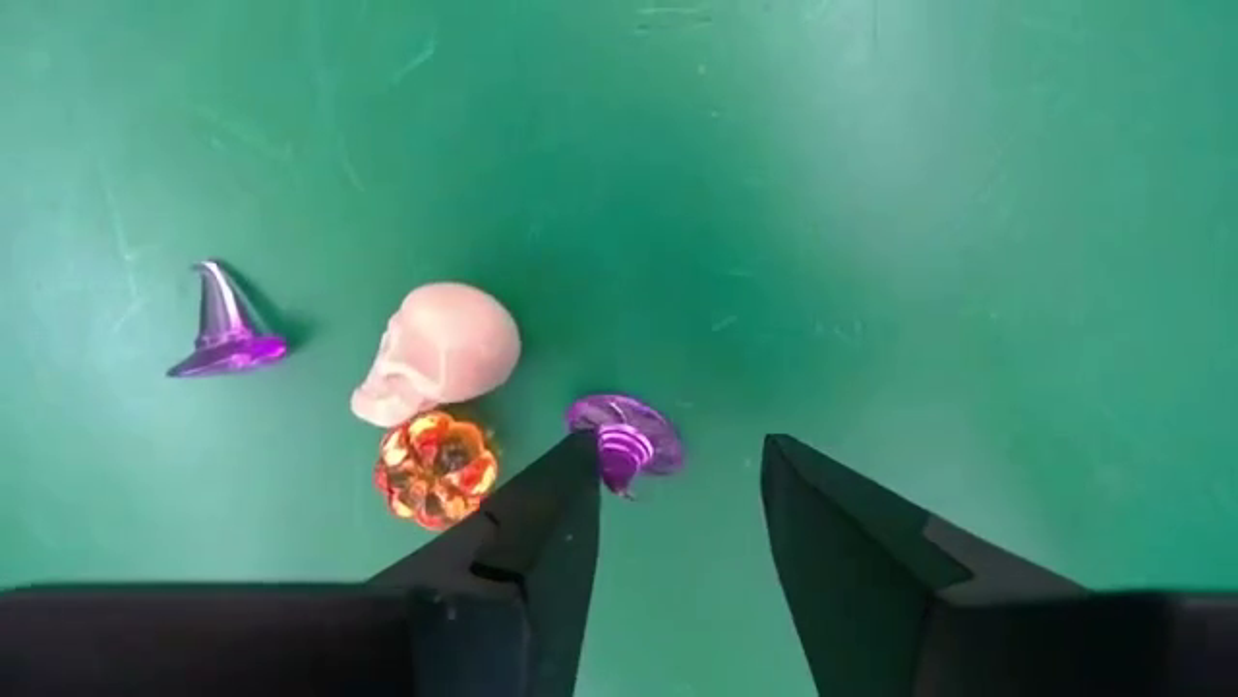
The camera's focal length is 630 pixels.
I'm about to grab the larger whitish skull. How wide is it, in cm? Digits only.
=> 2.4
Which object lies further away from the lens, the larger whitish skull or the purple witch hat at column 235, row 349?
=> purple witch hat
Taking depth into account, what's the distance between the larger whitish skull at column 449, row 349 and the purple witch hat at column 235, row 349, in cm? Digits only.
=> 5.2
